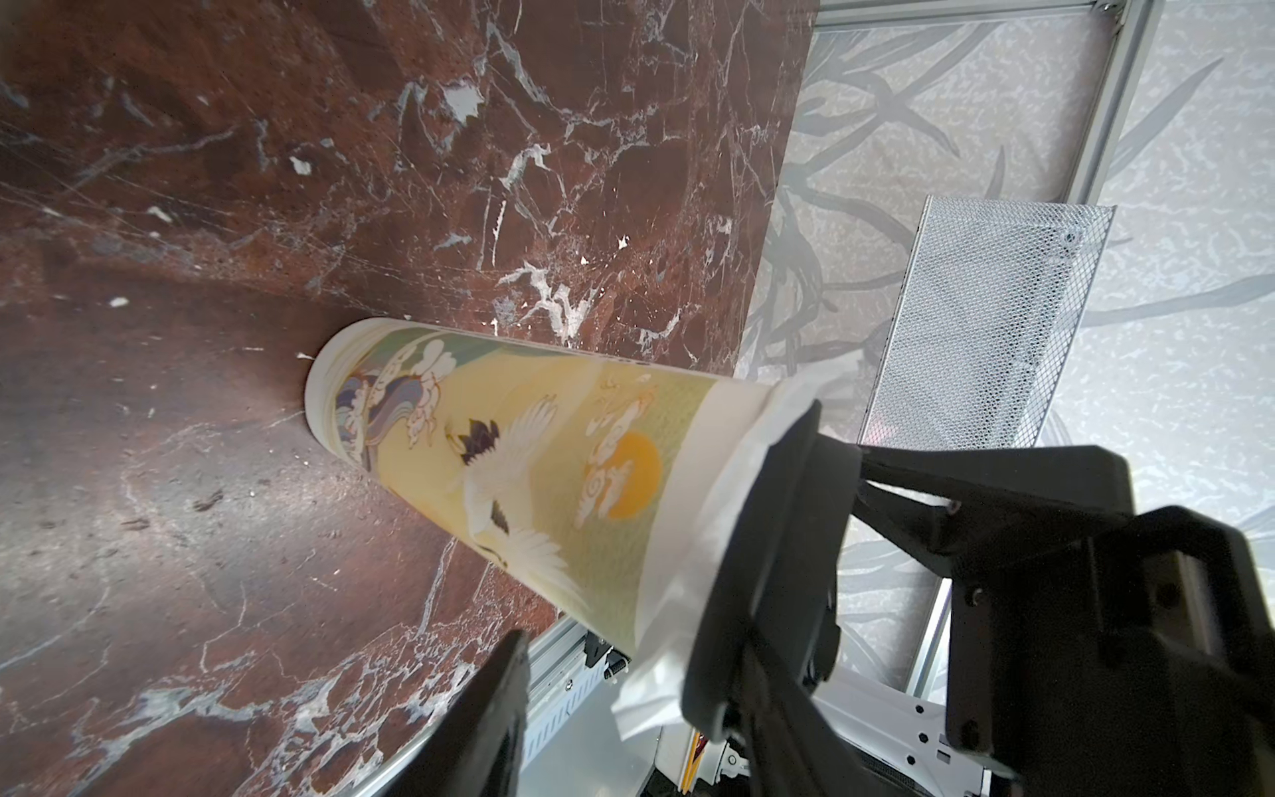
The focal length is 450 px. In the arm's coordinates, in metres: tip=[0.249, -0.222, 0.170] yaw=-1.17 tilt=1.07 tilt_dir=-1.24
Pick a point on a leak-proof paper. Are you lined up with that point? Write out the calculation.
Leak-proof paper: pixel (689, 593)
Where the gripper would land if it went straight down: (518, 585)
Error right in the image ≈ 0.004 m
Error up in the image ≈ 0.019 m
Image right, in the arm's axes = (cos(yaw), sin(yaw)) = (cos(-1.17), sin(-1.17)) = (0.390, -0.921)
Image up, in the arm's axes = (-sin(yaw), cos(yaw)) = (0.921, 0.390)
Move = error right × image right + error up × image up = 0.004 × (0.390, -0.921) + 0.019 × (0.921, 0.390) = (0.019, 0.004) m
Goal = tip + move = (0.249, -0.222) + (0.019, 0.004) = (0.268, -0.218) m
Length of the move = √(0.019² + 0.004²) = 0.019 m
Lined up (within 0.02 m)? 0.019 < 0.02, so yes
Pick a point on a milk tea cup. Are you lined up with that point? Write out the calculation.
Milk tea cup: pixel (538, 449)
Where the gripper would land if it went straight down: (518, 585)
Error right in the image ≈ 0.015 m
Error up in the image ≈ 0.028 m
Image right, in the arm's axes = (cos(yaw), sin(yaw)) = (cos(-1.17), sin(-1.17)) = (0.390, -0.921)
Image up, in the arm's axes = (-sin(yaw), cos(yaw)) = (0.921, 0.390)
Move = error right × image right + error up × image up = 0.015 × (0.390, -0.921) + 0.028 × (0.921, 0.390) = (0.032, -0.003) m
Goal = tip + move = (0.249, -0.222) + (0.032, -0.003) = (0.281, -0.225) m
Length of the move = √(0.032² + (-0.003)²) = 0.032 m
Lined up (within 0.02 m)? 0.032 ≥ 0.02, so no
